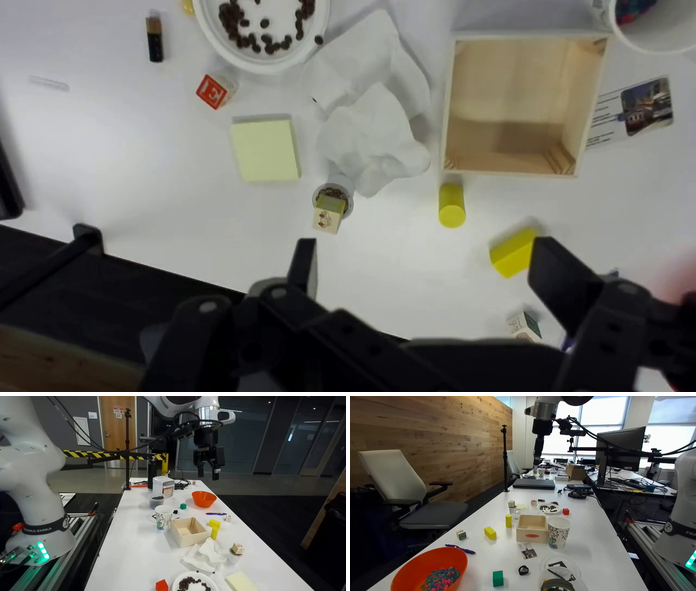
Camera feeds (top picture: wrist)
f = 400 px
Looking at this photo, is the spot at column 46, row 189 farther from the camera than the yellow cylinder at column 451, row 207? Yep
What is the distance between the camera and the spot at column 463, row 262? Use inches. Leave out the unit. 20.5
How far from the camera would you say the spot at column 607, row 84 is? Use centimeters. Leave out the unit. 39.7
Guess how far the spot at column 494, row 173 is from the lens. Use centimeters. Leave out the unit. 39.7
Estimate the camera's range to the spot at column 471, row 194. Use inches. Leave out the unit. 18.8
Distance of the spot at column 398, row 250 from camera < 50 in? Yep
